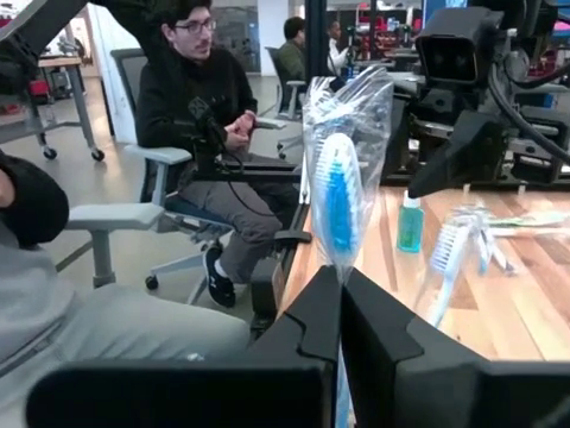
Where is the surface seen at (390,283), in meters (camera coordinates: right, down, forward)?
(0.136, 0.090, 0.492)

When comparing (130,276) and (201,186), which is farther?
(130,276)

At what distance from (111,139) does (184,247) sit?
3.12m

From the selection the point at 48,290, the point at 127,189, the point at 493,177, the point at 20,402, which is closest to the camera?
the point at 493,177

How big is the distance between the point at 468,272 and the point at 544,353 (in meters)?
0.15

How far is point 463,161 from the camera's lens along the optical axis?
287 mm

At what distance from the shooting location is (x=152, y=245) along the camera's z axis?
240.5 centimetres

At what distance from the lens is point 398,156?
1.044 ft

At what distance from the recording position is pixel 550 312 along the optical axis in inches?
16.77

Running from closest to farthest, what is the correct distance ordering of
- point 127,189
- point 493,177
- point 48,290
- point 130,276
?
point 493,177, point 48,290, point 130,276, point 127,189

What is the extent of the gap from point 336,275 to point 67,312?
2.477 feet

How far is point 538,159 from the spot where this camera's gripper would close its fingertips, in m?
0.26

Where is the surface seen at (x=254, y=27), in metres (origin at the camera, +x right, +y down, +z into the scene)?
(-0.415, -2.572, 5.362)

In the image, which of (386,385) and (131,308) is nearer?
(386,385)

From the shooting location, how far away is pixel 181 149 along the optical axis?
1442mm

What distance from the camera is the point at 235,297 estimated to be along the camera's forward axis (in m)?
1.80

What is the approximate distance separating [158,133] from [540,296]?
4.193ft

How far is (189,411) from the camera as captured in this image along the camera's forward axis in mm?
36

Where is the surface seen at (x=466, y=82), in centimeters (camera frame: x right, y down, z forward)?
(14.0, -10.2, 29.2)

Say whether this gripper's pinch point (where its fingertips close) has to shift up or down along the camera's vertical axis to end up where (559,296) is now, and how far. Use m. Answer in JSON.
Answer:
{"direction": "down", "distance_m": 0.081}

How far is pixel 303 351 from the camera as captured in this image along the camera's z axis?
6.1 cm

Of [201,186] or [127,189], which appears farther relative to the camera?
[127,189]

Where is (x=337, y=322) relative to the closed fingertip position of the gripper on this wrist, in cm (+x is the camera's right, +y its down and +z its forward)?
(-0.6, 0.1, -3.7)

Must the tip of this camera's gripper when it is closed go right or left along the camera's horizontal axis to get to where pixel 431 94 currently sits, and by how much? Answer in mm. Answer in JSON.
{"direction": "right", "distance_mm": 105}

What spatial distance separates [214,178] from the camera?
88.6 cm

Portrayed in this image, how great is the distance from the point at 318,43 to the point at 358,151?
0.69 m

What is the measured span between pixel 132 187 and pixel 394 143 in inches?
129.29
